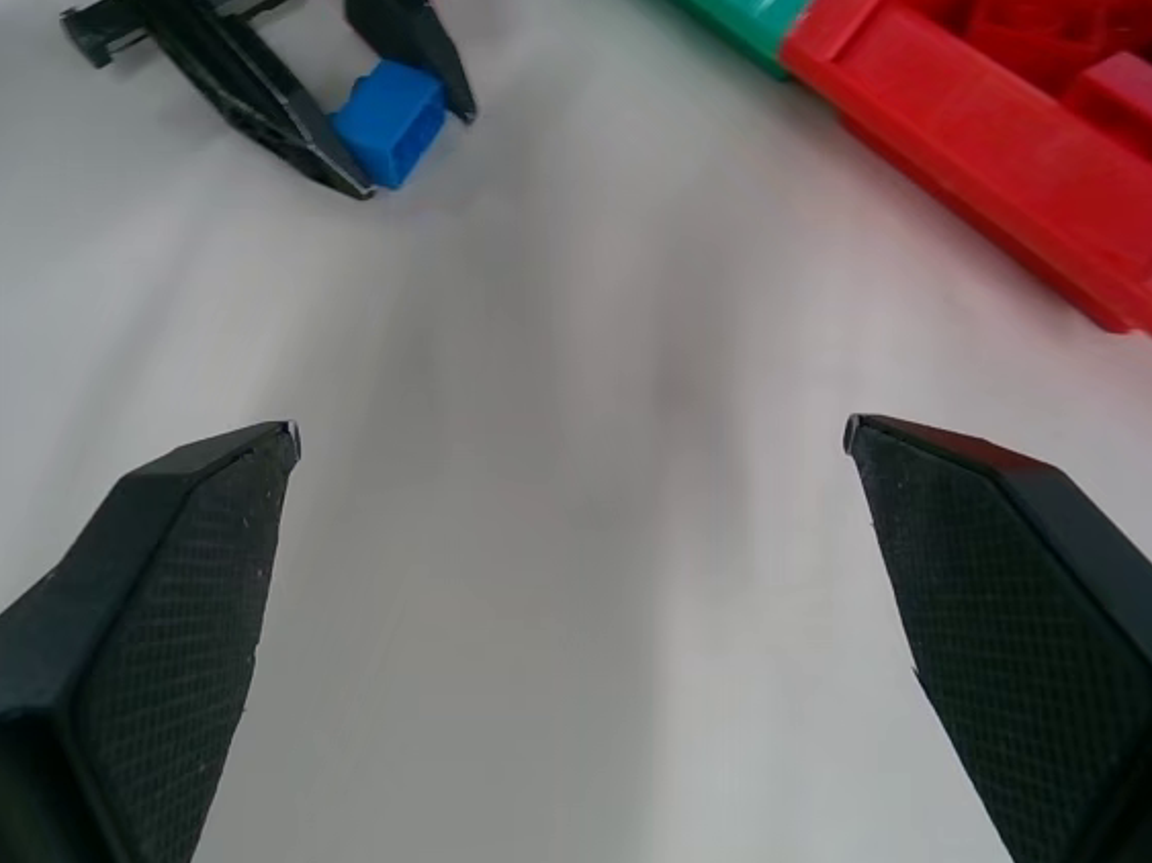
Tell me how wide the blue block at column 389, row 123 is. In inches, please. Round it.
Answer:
About 1 inch, judging by the image.
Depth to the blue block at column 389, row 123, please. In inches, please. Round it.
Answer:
The camera is 8 inches from the blue block at column 389, row 123.
